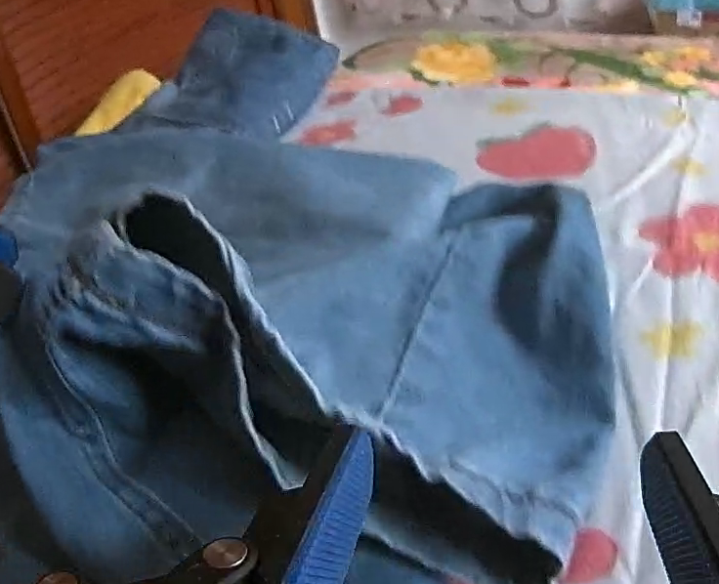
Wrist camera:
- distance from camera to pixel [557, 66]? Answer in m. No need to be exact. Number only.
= 1.19
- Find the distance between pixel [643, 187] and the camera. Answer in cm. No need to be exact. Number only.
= 31
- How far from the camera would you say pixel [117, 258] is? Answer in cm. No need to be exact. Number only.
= 16
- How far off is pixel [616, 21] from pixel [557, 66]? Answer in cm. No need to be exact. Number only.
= 86
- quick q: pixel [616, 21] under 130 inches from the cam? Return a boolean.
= true
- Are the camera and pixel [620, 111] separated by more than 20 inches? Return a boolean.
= false
